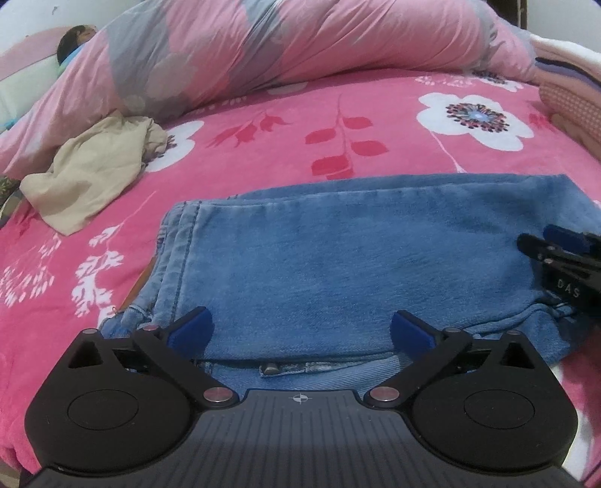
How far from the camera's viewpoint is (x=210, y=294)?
166 millimetres

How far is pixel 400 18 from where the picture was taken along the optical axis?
42.4 cm

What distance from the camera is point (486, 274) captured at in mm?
164

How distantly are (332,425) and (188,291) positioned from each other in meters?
0.13

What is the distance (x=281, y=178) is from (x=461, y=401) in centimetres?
29.5

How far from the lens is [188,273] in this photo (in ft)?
0.56

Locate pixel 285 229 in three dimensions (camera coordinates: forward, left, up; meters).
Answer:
(0.203, 0.012, 0.013)

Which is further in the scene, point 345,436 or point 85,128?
point 85,128

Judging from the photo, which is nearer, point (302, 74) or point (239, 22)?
point (239, 22)

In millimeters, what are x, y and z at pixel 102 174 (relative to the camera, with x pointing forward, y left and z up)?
(343, 307, 113)

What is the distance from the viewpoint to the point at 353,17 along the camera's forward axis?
42.0 cm

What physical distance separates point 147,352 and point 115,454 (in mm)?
41

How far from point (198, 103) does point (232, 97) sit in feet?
0.26

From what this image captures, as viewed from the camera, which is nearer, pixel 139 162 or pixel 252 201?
pixel 252 201

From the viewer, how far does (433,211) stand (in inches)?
8.30

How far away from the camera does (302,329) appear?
149 millimetres

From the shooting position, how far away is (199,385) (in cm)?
6.2
